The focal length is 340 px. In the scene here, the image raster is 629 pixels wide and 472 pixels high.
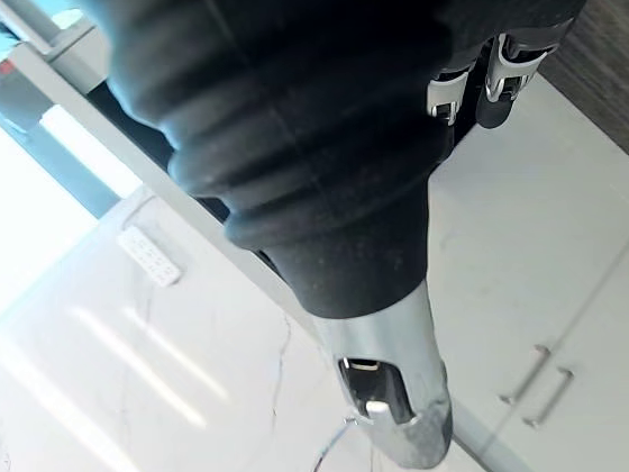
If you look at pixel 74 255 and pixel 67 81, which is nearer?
pixel 67 81

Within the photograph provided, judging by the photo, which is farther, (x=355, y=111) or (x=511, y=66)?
(x=511, y=66)

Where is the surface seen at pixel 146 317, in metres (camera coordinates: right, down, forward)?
(-0.526, 0.258, 1.069)

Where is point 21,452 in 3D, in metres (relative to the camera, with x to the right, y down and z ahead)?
(-0.815, 0.602, 0.914)

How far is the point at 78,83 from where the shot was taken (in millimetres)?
655

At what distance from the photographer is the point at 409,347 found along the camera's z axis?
71 millimetres

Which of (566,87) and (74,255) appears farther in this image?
(74,255)

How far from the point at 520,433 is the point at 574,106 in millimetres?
730

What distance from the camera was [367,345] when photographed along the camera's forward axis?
70mm

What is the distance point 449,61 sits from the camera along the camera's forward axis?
0.204ft

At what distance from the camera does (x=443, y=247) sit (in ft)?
2.406

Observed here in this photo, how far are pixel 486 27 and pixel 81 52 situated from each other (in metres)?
0.838

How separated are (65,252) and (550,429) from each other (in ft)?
4.484

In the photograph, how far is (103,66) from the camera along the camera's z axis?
68.4 centimetres

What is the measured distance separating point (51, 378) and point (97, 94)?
82.7cm

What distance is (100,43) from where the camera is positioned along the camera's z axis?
706 millimetres

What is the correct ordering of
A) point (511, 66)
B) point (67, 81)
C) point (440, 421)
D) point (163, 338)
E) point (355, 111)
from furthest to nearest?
point (163, 338) → point (67, 81) → point (511, 66) → point (440, 421) → point (355, 111)

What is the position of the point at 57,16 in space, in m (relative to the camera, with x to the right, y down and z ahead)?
(-0.504, -0.431, 0.702)

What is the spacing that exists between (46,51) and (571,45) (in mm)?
1029

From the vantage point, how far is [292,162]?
55 millimetres

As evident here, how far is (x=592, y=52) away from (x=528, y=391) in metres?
0.707

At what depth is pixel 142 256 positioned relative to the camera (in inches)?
44.00

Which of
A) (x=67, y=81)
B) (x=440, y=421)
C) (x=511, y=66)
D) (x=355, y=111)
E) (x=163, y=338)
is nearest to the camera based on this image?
(x=355, y=111)
